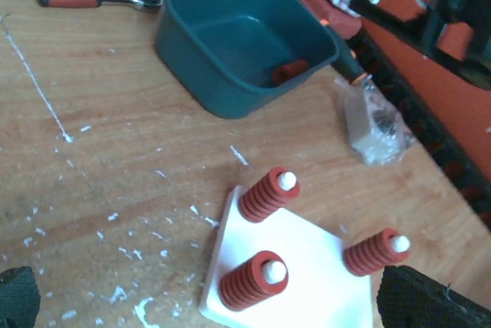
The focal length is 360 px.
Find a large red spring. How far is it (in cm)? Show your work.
Location: (260, 278)
Edge pixels: (244, 263), (261, 300)
Span in the image = √((261 − 244)² + (300 − 263)²) = 41 px
Real span ≈ 2.7 cm
Distance from the camera = focal length × real span ÷ span in the image = 360 × 2.7 ÷ 41 = 23.7 cm
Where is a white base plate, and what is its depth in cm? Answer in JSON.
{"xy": [323, 309], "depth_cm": 30.4}
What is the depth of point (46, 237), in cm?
25.0
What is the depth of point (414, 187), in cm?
50.7
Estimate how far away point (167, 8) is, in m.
0.35
